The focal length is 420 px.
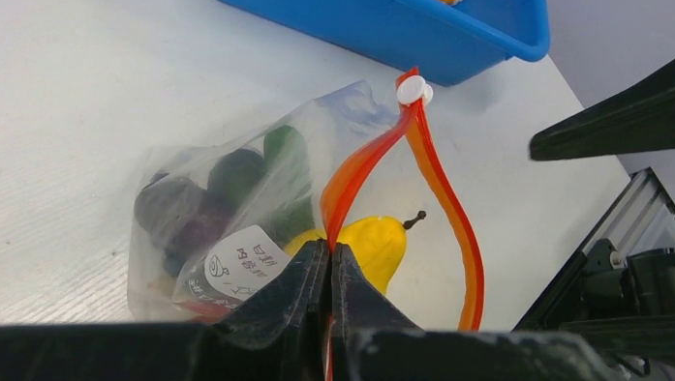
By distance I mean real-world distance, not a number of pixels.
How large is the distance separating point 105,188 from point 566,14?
69.7 centimetres

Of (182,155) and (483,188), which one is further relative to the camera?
(483,188)

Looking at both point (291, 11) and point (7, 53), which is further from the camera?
point (291, 11)

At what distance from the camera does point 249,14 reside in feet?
1.50

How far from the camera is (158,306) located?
0.32 m

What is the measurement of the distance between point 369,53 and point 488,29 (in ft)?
0.45

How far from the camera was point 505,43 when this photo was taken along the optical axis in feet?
1.41

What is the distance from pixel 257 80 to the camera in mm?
435

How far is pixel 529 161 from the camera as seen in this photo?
1.893 feet

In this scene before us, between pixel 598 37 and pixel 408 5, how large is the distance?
0.43m

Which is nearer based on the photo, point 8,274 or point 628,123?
point 628,123

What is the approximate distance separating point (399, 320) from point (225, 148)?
33.6 centimetres

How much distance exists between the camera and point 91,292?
12.47 inches

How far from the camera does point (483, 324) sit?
1.503 feet

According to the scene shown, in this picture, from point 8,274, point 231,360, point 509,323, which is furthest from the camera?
point 509,323

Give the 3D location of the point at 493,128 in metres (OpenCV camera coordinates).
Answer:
(0.211, -0.084, 0.567)

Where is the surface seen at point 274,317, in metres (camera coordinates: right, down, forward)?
(-0.012, 0.025, 0.081)

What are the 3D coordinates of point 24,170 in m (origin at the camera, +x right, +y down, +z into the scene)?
(-0.240, -0.015, 0.324)

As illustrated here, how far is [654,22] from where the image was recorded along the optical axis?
0.59 meters

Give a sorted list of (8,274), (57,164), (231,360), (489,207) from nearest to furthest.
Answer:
(231,360) → (8,274) → (57,164) → (489,207)

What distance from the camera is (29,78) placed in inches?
13.64

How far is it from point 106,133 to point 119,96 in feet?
0.12

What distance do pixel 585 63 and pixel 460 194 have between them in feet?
1.21
